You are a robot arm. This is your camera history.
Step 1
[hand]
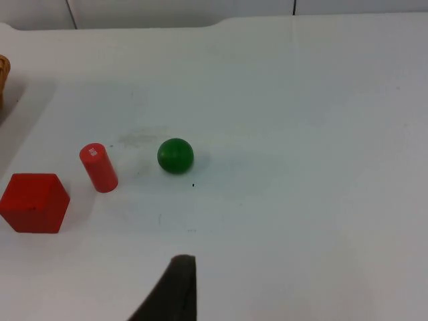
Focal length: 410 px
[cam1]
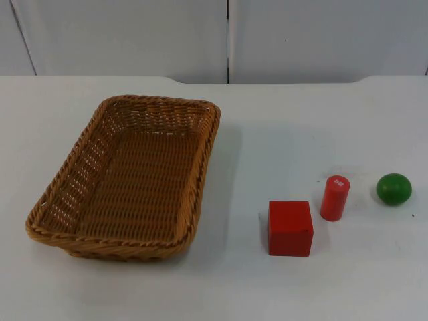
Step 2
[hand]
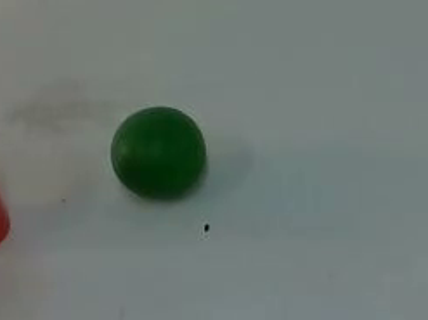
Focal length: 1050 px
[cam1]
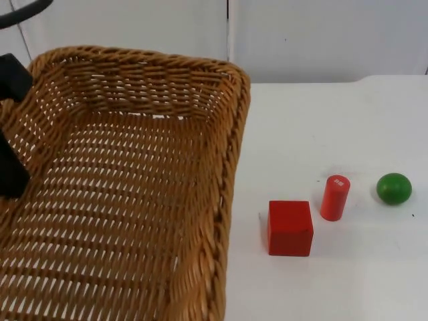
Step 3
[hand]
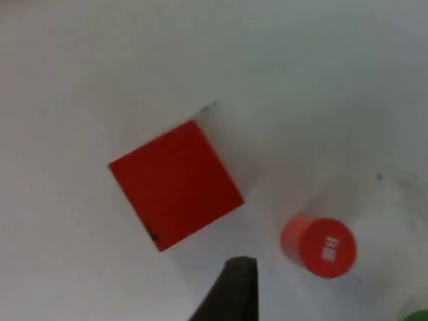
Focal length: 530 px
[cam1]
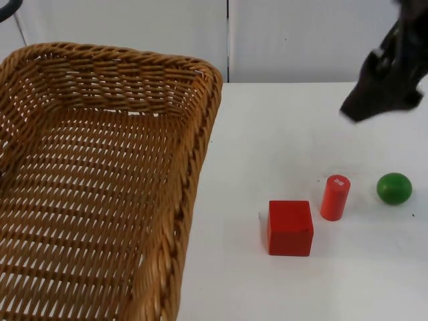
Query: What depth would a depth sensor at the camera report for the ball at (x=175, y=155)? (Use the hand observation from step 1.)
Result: 19.0 in.
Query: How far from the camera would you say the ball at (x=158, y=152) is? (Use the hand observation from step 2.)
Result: 18.9 in.
